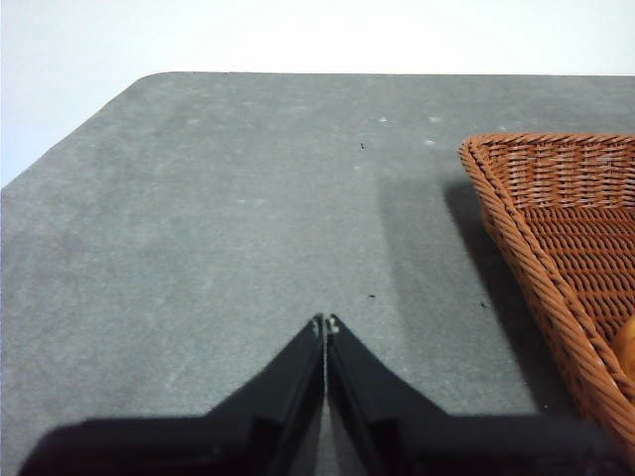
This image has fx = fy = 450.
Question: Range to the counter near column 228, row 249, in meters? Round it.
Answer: About 0.34 m

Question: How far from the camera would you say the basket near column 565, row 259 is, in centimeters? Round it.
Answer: About 32 cm

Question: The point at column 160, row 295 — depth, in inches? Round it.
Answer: About 12 in

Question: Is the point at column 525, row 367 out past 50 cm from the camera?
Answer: No

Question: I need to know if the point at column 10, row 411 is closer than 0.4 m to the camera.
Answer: Yes

